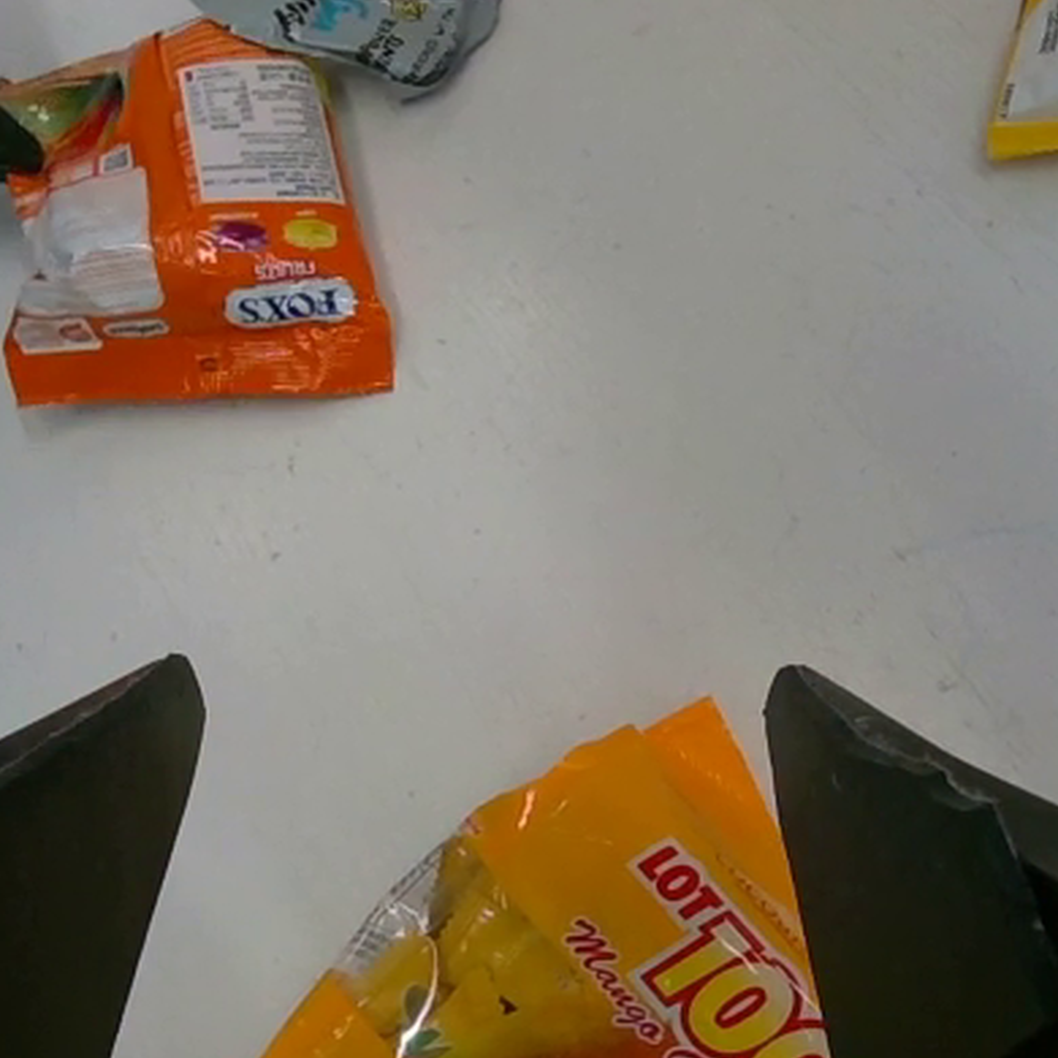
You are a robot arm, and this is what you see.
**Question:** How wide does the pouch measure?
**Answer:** 122 mm

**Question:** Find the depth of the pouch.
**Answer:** 361 mm

